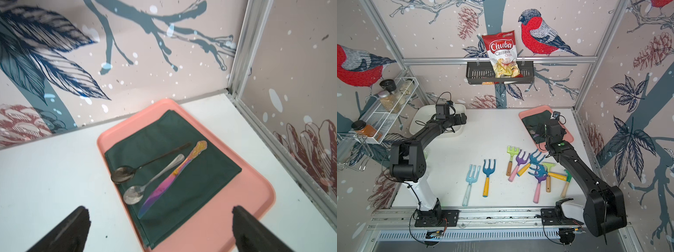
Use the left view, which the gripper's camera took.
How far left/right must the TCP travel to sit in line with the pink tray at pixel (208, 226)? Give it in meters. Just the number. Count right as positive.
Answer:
0.093
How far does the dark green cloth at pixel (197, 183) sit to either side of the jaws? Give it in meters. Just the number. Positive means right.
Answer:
0.082
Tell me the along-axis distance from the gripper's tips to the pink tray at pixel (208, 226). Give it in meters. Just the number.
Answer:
0.108
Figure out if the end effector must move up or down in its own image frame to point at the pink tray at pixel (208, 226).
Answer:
down
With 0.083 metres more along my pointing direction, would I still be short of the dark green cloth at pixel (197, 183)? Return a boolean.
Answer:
True
